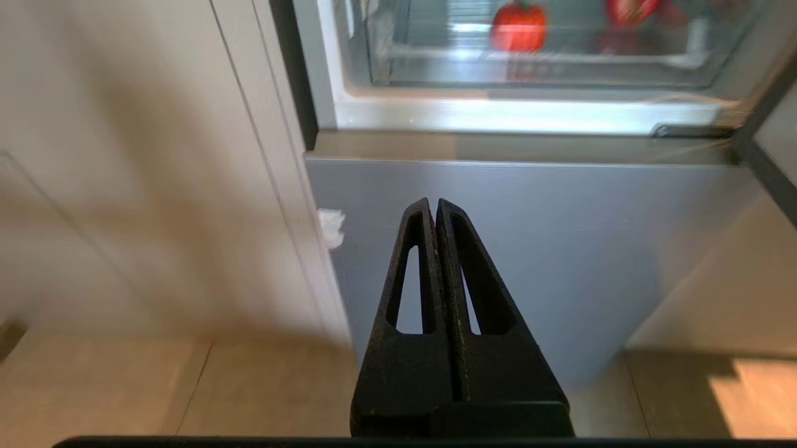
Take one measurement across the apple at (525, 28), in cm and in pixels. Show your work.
Actual size ≈ 7.2 cm
Edges: (492, 24), (546, 31)
Size in pixels = √((546 - 492)² + (31 - 24)²) = 54 px
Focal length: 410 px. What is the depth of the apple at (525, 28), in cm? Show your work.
Distance from the camera = focal length × actual size / size in pixels = 410 × 7.2 / 54 = 54.7 cm
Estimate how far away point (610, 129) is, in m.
0.55
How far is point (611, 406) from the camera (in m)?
1.04
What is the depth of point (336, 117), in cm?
57.0
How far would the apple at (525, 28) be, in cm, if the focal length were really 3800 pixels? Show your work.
Distance from the camera = focal length × actual size / size in pixels = 3800 × 7.2 / 54 = 506.7 cm
